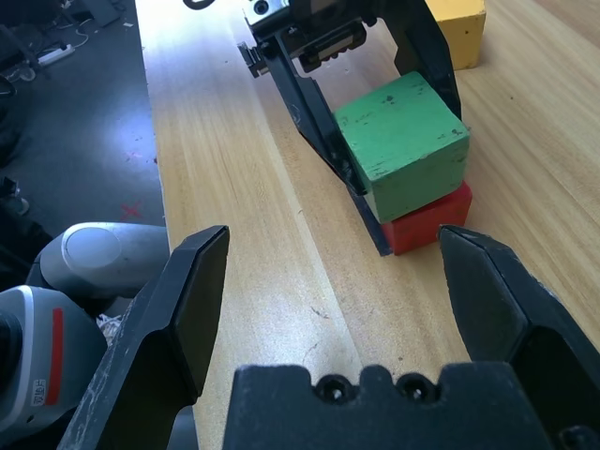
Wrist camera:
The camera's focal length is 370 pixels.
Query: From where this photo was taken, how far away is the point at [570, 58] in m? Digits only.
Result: 0.249
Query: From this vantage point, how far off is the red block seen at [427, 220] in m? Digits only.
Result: 0.185
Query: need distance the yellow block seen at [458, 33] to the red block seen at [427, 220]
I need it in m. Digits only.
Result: 0.148
